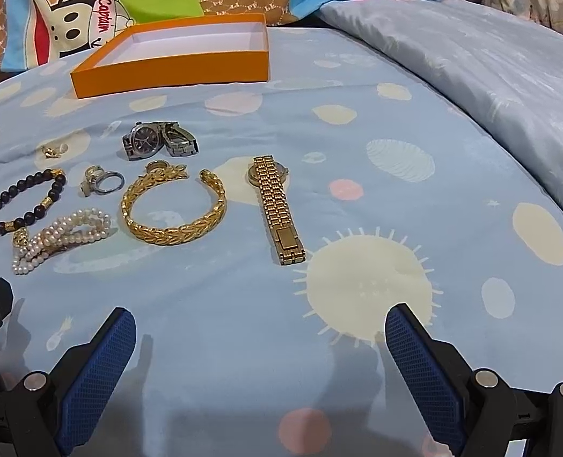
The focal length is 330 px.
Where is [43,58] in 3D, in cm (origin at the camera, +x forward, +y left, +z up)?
(42.5, 42.4, 30.6)

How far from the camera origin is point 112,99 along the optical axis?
0.279m

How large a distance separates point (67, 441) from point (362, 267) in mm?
139

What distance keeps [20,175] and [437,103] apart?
38.0cm

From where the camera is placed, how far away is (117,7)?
0.440 metres

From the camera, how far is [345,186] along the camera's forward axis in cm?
19.5

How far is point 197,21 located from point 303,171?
37.2 cm

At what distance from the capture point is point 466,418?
0.062 meters

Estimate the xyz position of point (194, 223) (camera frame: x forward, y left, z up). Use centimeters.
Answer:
(16.5, 4.4, 0.2)

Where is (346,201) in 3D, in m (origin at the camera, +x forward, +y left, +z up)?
(0.186, -0.037, 0.015)

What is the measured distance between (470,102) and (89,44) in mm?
567

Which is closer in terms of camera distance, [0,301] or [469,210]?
[0,301]

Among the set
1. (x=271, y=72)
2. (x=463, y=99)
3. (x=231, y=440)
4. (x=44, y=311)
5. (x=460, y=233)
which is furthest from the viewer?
(x=271, y=72)

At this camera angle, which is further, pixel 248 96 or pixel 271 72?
pixel 271 72

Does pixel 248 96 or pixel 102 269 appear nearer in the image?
pixel 102 269

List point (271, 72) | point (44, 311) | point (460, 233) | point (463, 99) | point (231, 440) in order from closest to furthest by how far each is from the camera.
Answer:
point (231, 440), point (44, 311), point (460, 233), point (463, 99), point (271, 72)

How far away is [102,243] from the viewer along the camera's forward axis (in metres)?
0.160

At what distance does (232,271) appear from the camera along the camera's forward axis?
0.154m

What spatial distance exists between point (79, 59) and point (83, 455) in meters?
0.512

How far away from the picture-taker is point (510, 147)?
0.235m

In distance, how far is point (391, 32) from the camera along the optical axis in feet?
1.180

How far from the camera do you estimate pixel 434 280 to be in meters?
0.153

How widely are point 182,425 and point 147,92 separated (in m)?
0.290
